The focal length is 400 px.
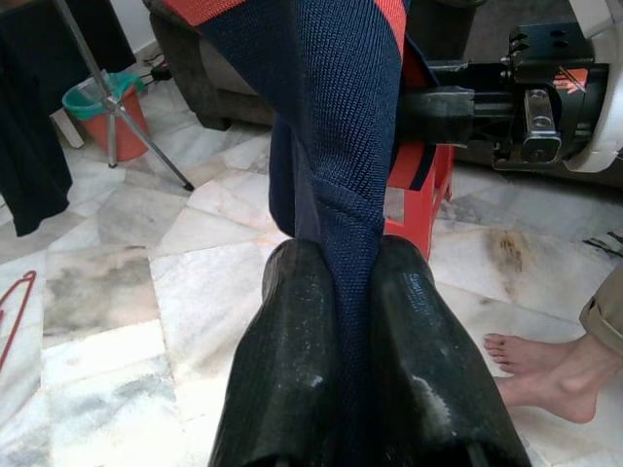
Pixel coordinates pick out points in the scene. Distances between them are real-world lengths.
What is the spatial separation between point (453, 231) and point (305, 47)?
119.9cm

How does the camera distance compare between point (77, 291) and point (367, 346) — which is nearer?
point (367, 346)

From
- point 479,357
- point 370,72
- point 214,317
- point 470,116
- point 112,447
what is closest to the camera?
point 479,357

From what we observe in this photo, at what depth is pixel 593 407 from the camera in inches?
26.85

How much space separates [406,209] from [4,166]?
1.017 metres

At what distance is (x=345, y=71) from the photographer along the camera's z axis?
81 millimetres

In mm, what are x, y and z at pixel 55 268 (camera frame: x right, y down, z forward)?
(-809, 110, 1220)

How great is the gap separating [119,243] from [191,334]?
0.456 m

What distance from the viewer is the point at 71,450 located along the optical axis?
859mm

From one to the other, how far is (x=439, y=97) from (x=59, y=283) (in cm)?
131.5

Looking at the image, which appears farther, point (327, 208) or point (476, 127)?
point (476, 127)

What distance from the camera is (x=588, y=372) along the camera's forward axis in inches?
25.92

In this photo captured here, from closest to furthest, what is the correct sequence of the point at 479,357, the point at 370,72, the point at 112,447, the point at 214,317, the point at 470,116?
the point at 479,357
the point at 370,72
the point at 470,116
the point at 112,447
the point at 214,317

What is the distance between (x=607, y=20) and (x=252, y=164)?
1373 millimetres

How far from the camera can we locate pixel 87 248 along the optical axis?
4.133 ft

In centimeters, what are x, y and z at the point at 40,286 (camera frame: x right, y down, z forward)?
(-82.7, 16.2, 117.5)

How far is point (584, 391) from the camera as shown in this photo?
2.191 feet

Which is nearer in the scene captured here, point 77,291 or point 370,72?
point 370,72

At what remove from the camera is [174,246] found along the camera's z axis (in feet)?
4.018

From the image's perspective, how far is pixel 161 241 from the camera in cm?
124.4

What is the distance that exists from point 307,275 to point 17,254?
1.553 m

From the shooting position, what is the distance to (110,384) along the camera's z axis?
94.7 cm

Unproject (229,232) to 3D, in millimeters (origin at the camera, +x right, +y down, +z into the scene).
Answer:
(-272, -2, 1243)
